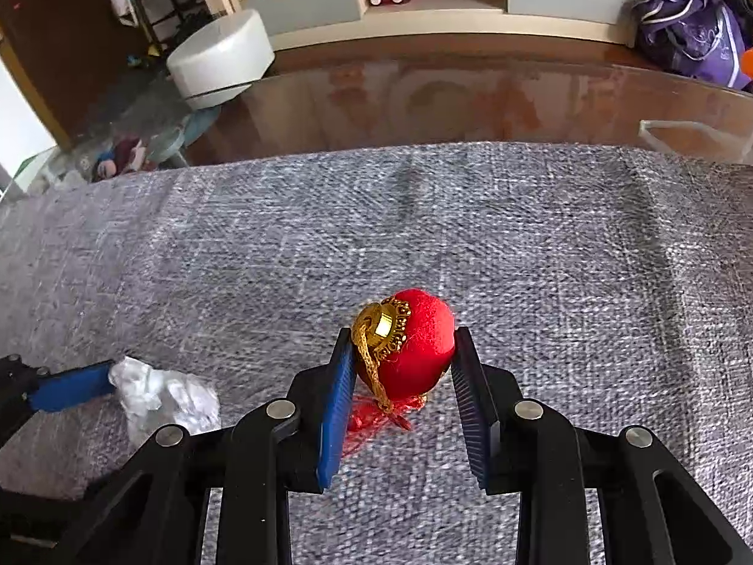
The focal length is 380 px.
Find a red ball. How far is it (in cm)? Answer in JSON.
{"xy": [409, 374], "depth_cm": 10.3}
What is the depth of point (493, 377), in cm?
9.4
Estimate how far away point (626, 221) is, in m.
0.169
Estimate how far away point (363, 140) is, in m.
0.255
